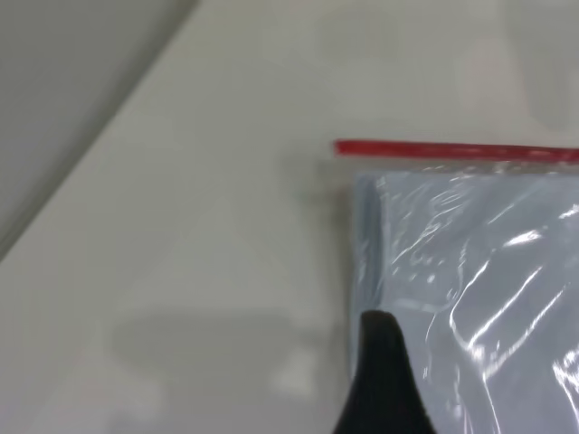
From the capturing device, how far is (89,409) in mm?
289

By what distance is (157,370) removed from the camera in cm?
29.8

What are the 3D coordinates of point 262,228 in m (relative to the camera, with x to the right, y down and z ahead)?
(-0.019, 0.003, 0.324)

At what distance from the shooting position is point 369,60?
0.36 m

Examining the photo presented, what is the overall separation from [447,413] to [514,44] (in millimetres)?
246

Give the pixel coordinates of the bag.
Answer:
[347, 154]

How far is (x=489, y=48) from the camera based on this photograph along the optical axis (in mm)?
374

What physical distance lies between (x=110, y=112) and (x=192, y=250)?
9.8 centimetres

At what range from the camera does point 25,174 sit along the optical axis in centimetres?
31.5

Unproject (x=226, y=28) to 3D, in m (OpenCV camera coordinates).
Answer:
(-0.044, -0.125, 0.357)

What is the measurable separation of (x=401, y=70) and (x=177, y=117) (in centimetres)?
14.6

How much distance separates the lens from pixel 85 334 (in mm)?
298

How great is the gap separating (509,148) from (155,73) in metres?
0.23

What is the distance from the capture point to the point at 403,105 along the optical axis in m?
0.36

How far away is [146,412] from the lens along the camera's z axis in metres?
0.29
